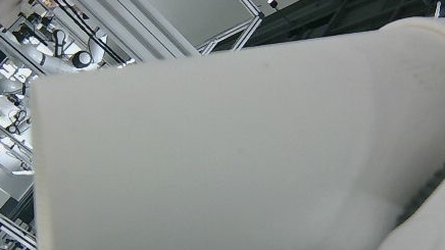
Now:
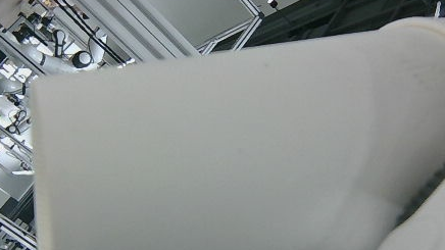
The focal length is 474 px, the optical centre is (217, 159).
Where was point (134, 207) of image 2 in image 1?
moved
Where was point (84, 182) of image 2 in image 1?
moved
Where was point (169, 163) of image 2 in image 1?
moved
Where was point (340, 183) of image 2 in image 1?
moved
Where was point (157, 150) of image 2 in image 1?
moved
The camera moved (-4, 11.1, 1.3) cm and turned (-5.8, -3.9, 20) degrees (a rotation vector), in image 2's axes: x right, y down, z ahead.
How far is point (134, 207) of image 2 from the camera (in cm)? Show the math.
Match in image 1: it moved, so can't triangulate
Estimated depth ≈ 9.0 cm
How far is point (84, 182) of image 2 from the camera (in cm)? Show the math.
Match in image 1: it moved, so can't triangulate
Estimated depth ≈ 9.1 cm
